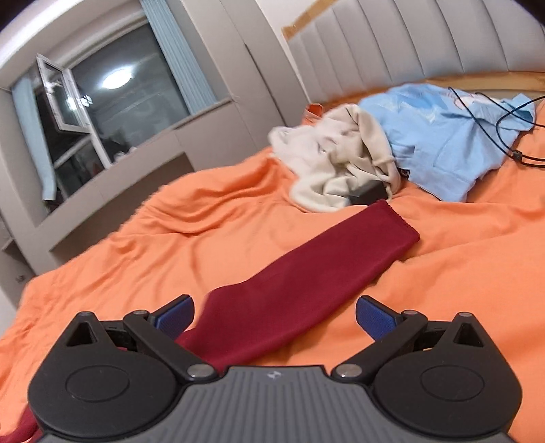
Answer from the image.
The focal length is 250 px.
Which is the more faraway one, pixel 336,335 or pixel 370,306? Tell me briefly.

Farther: pixel 336,335

Which is the more faraway one, pixel 389,232 or pixel 306,76? Tell me briefly.

Farther: pixel 306,76

Which is the more faraway one, pixel 253,263 or pixel 335,121? Tell me briefly.

Farther: pixel 335,121

Where along the depth axis is pixel 311,93, counting from the camera? Give it in mm. No need to be exact. Tell me briefly.

Looks like 1221 mm.

From pixel 389,232, how far is pixel 311,93? Give it in mm. No need to be exact. Tell me briefly.

About 1208 mm.

